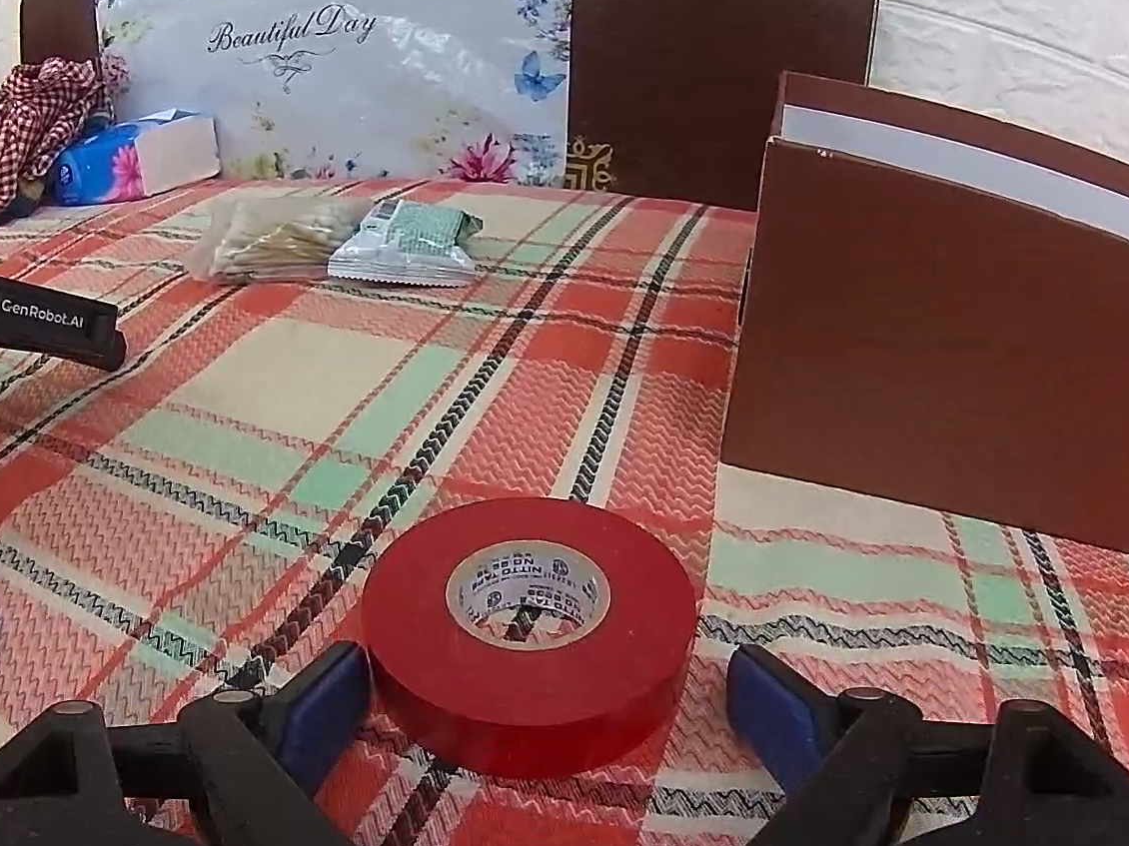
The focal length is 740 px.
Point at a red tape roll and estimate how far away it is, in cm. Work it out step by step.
Position in the image: (571, 694)
Edge pixels: (365, 638), (692, 638)
Apparent span = 692 - 365 = 327 px
Real span ≈ 6.0 cm
Distance from the camera = focal length * real span / apparent span = 740 * 6.0 / 327 = 13.6 cm
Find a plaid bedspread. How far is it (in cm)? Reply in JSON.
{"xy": [177, 522], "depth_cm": 19.2}
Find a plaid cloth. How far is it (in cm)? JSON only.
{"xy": [44, 103], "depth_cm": 47.4}
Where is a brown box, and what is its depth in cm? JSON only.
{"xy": [993, 320], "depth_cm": 17.5}
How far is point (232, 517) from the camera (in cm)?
19.6
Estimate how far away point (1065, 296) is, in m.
0.162
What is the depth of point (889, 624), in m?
0.172
